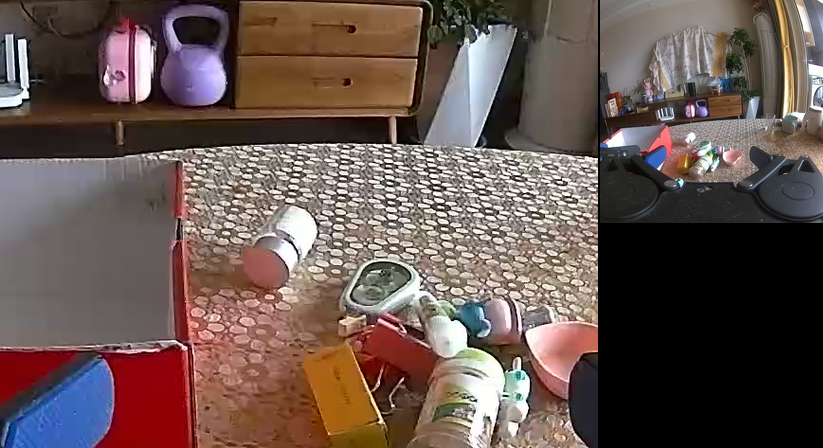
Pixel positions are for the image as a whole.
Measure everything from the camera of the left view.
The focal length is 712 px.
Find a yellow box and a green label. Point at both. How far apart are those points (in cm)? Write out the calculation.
Yellow box: pixel (346, 405), depth ≈ 38.2 cm
Green label: pixel (457, 416), depth ≈ 36.3 cm
Difference in the image plane ≈ 5.9 cm
Depth difference = 38.2 − 36.3 = 1.9 cm
Total distance = √(difference in the image plane² + depth difference²) = √(5.9² + 1.9²) = 6.2 cm
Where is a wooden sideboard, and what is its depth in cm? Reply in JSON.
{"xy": [65, 70], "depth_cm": 198.4}
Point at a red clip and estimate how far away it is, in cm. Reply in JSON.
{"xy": [393, 346], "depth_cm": 43.8}
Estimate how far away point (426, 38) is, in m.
1.904
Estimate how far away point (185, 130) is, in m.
2.074
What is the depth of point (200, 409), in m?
0.410
